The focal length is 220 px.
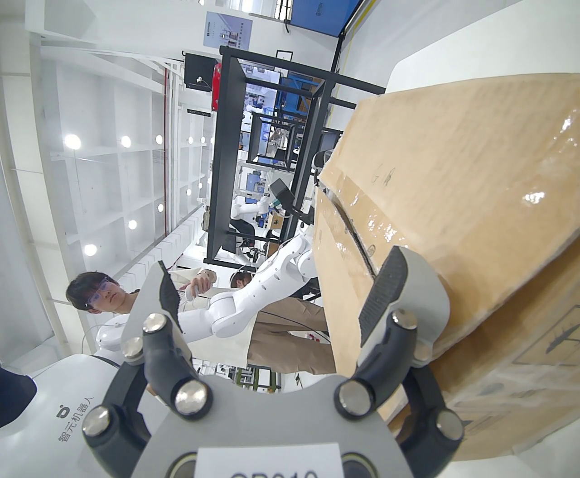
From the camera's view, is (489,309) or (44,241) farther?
(44,241)

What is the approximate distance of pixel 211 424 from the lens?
2.17 inches

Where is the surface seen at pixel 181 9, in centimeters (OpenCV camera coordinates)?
(-150.3, -337.4, 283.9)

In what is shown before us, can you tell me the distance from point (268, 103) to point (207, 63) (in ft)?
3.769

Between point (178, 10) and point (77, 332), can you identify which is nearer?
point (178, 10)

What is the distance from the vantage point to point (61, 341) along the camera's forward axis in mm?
3662

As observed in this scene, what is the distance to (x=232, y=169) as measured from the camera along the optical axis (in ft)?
3.040

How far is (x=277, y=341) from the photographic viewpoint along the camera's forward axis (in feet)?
3.186

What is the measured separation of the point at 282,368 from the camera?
0.968m

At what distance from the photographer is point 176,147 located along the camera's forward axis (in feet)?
17.370

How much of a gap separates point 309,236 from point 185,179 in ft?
20.527

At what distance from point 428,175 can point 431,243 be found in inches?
1.72

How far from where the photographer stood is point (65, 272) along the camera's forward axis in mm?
3423

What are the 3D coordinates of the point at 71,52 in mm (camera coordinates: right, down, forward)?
(-3487, -3114, 3104)

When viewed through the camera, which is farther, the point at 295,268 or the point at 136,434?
the point at 295,268

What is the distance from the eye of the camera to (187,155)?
574.8cm

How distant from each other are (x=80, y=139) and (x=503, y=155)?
5.523m

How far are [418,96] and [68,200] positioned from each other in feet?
17.358

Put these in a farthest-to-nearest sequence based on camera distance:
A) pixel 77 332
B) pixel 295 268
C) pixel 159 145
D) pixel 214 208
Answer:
pixel 159 145
pixel 77 332
pixel 214 208
pixel 295 268

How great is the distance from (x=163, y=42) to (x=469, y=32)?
4376 millimetres

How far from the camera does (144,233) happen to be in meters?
5.599

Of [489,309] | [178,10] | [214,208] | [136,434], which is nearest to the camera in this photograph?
[136,434]

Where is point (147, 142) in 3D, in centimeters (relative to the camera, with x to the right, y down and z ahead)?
(-343.0, -246.1, 530.5)
